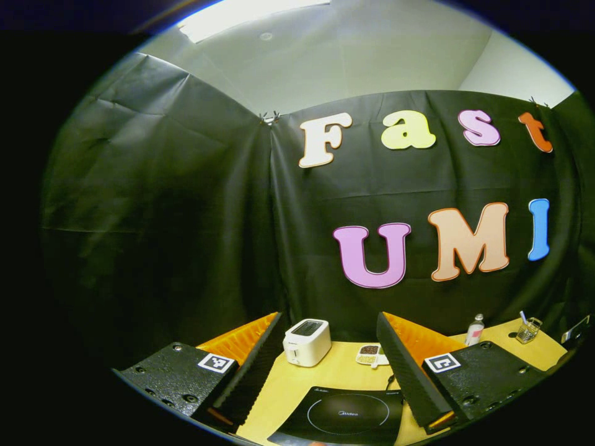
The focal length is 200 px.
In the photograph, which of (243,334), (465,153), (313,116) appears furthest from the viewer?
(313,116)

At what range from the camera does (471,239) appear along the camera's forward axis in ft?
1.73

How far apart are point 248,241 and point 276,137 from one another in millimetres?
738

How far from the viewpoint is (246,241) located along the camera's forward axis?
0.82 metres

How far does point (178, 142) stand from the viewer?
57.9cm

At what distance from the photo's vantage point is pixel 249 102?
1.25 m

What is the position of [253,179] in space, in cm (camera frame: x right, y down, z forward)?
(-22.4, -24.3, 94.8)

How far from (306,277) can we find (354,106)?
1046 mm

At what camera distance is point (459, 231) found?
0.56m

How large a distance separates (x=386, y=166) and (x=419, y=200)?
0.726ft

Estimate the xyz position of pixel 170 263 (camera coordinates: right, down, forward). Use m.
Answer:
(-0.402, 0.136, 0.515)

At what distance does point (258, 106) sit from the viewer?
4.249ft

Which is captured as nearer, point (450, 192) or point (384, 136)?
point (450, 192)

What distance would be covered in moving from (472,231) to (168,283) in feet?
3.52

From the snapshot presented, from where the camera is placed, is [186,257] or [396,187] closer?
[186,257]

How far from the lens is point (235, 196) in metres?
0.82

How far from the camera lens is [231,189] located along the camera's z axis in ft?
2.63
